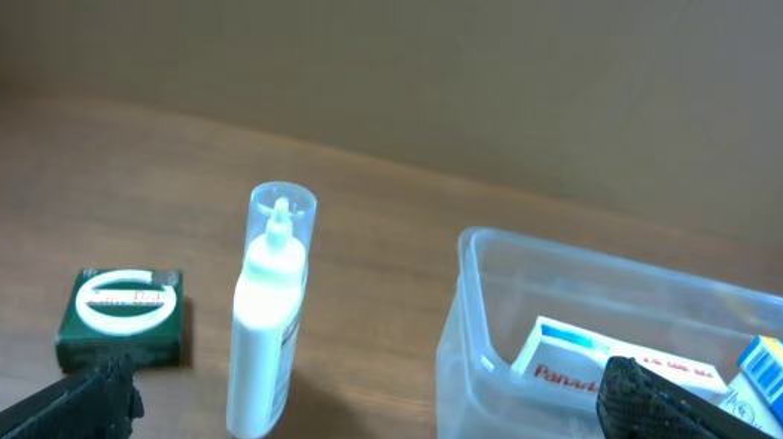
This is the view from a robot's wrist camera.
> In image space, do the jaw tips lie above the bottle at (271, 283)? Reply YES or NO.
NO.
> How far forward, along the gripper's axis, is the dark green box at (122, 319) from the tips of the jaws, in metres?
0.150m.
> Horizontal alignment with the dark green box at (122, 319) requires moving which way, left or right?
Left.
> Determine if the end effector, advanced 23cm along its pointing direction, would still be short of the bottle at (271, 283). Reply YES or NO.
NO.
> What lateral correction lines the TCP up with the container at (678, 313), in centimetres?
Right by 20.5cm.
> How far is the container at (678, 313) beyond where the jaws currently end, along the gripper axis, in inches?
7.3in.
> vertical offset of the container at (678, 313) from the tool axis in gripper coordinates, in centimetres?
Down by 13.0cm.
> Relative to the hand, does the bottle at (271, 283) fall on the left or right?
Left.
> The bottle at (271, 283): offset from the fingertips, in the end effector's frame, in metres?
Left by 0.042m, down by 0.050m and forward by 0.105m.
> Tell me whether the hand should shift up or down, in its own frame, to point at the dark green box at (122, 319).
Down.
